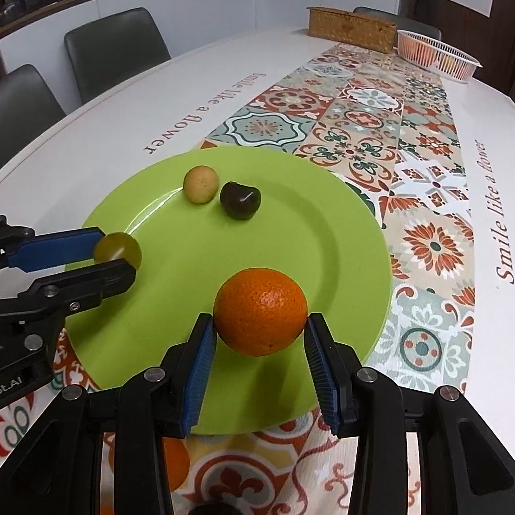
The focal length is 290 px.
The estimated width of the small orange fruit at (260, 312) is 0.037 metres.
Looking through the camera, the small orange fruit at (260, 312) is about 0.103 metres away.
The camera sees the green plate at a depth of 0.201 metres.
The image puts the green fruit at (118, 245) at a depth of 0.139 metres.
